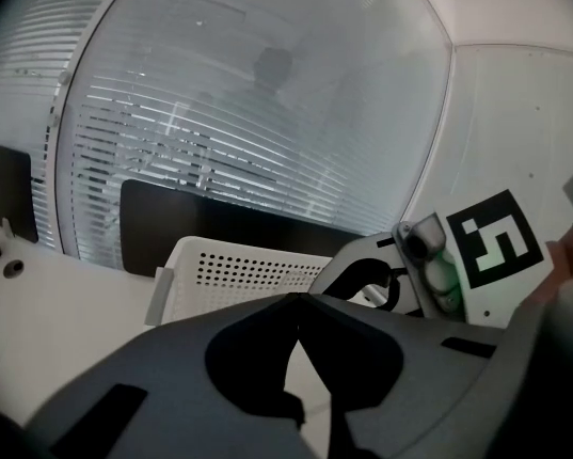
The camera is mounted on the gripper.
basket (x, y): (232,266)
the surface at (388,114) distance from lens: 420 mm
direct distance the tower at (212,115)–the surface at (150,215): Not visible
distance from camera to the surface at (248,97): 280 mm
